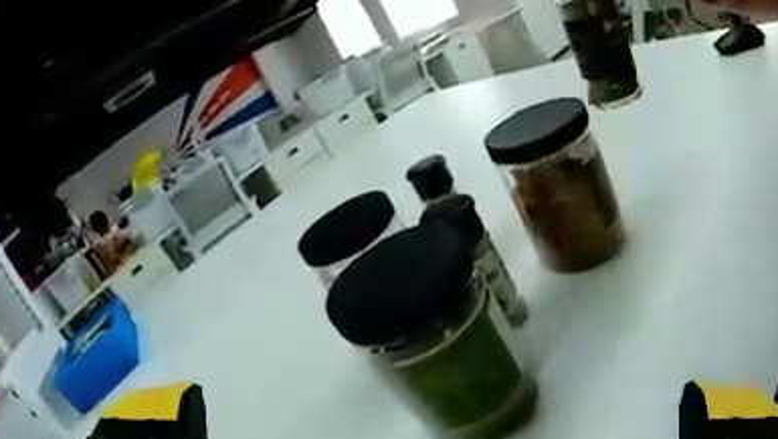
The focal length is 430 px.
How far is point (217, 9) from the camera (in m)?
4.414
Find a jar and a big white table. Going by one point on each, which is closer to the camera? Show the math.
Jar: at (346, 235), depth ≈ 31.0 cm
Big white table: at (669, 300), depth ≈ 25.9 cm
Compare the depths: 25.9 < 31.0
Answer: big white table
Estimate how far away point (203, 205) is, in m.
2.158
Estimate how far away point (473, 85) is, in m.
1.223
